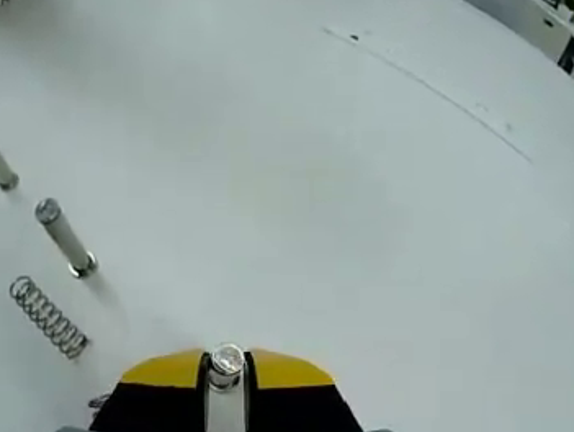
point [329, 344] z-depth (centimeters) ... 17.2
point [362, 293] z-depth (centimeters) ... 19.2
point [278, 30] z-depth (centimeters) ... 35.6
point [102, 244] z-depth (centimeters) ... 17.6
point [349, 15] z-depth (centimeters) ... 42.3
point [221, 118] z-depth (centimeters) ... 25.2
